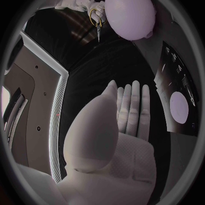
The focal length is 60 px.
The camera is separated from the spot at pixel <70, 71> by 1552 mm.
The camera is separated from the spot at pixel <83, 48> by 1118 mm.
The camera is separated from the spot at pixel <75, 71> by 1337 mm.
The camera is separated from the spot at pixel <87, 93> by 882 mm.
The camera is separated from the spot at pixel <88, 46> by 1100 mm.
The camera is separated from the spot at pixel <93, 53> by 1158 mm.
